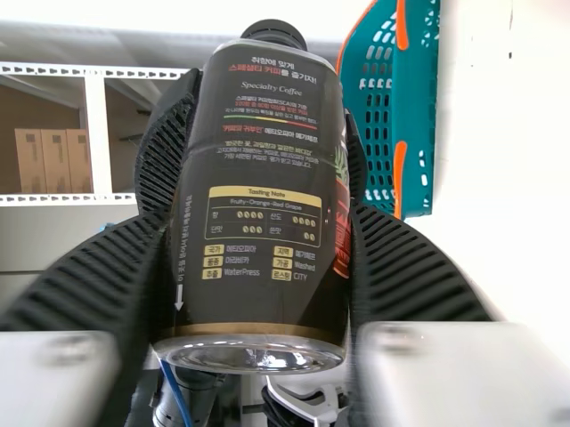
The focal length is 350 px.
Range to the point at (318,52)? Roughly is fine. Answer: 118 centimeters
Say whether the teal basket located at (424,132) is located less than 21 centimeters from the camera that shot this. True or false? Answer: false
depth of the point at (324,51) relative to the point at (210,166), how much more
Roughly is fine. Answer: 106 centimeters
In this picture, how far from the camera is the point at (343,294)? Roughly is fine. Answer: 9 centimeters
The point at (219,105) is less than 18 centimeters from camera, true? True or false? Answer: true
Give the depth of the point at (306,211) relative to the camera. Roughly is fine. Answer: 9 centimeters
